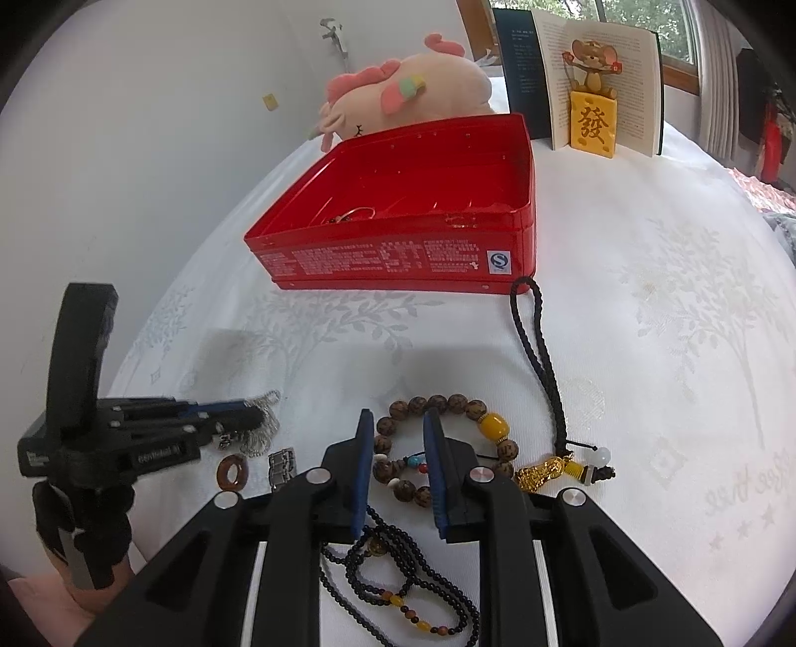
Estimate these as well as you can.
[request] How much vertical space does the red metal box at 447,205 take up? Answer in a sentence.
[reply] Its top is 67 millimeters up.
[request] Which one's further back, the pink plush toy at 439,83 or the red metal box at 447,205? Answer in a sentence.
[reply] The pink plush toy lies farther out.
